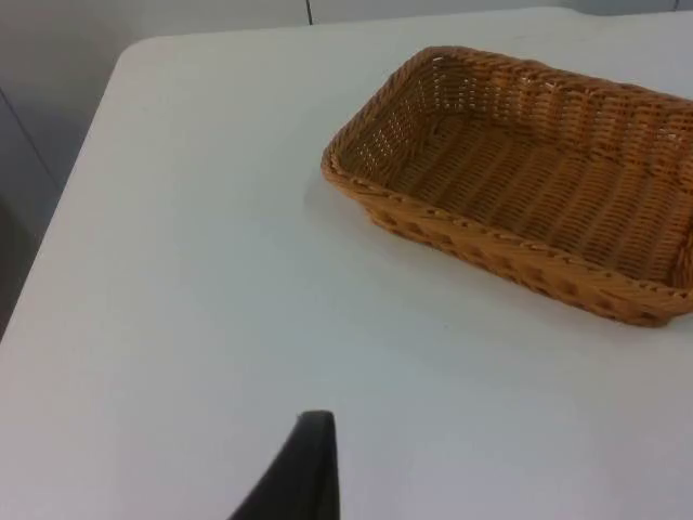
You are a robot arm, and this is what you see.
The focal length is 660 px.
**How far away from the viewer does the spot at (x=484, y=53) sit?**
59.9 cm

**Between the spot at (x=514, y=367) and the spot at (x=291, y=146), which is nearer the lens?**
the spot at (x=514, y=367)

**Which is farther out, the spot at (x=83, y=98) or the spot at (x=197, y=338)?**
the spot at (x=83, y=98)

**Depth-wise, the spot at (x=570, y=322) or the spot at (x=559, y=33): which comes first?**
the spot at (x=570, y=322)

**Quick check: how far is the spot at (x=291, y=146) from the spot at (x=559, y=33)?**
32.3 cm

